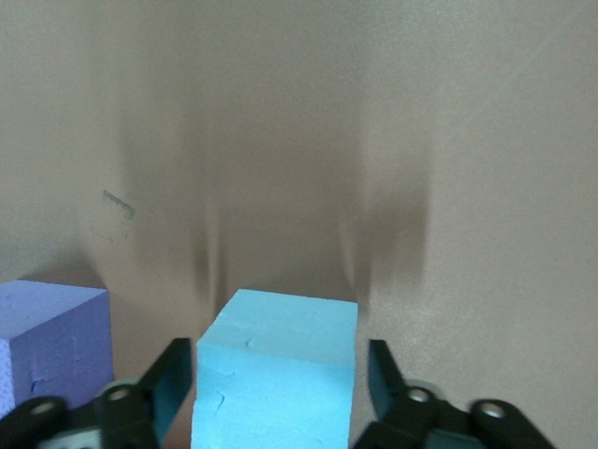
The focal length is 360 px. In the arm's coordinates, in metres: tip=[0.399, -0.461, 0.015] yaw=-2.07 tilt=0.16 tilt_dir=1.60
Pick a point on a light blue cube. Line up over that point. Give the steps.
Light blue cube: at (280, 375)
Going straight down, the gripper lands at: (279, 365)
Error right in the image ≈ 0.008 m
Error up in the image ≈ 0.015 m, after correcting for the viewing angle (in raw pixels, the point is below the landing spot)
Image right, in the arm's axes = (cos(yaw), sin(yaw)) = (cos(-2.07), sin(-2.07)) = (-0.479, -0.878)
Image up, in the arm's axes = (-sin(yaw), cos(yaw)) = (0.878, -0.479)
Move = error right · image right + error up · image up = 0.008 · (-0.479, -0.878) + 0.015 · (0.878, -0.479) = (0.009, -0.014) m
Goal = tip + move = (0.399, -0.461) + (0.009, -0.014) = (0.408, -0.475) m
Distance to move = √(0.009² + (-0.014)²) = 0.017 m
Lined up before the move (within 0.02 m)? 0.017 < 0.02, so yes
